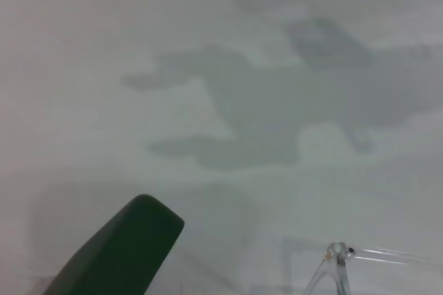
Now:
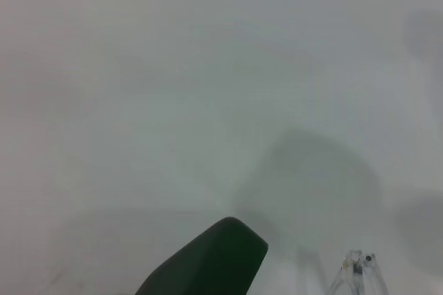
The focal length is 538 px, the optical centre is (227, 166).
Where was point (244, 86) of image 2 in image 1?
[186, 52]
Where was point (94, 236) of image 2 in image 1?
[19, 216]
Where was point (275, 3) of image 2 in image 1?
out of view
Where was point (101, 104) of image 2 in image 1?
[29, 74]
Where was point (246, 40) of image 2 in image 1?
[188, 3]
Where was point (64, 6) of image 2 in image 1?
out of view
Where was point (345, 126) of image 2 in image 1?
[290, 91]
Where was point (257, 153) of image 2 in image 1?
[197, 123]
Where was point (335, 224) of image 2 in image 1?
[277, 193]
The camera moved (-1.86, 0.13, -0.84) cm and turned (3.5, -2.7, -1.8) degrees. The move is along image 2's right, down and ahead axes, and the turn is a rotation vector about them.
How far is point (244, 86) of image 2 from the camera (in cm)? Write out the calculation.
In image 1: (186, 52)
Lens distortion: small
With the camera's turn undone = (186, 52) rotated by (-3.5, 2.7, 1.8) degrees = (215, 85)
Parallax in x = 215 − 244 = -29 px
Pixels from centre = 215 − 227 = -12 px
Depth = (focal length × move right − pixels from centre × move ahead) / parallax = (538 × (-1.86) − (-12) × (-0.84)) / (-29) = (-1000.68 − 10.08) / (-29) = -1010.76 / (-29) = 34.9 cm
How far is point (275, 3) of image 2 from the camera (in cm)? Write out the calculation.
In image 1: out of view, so can't triangulate
Depth by eye ≈ 41.8 cm
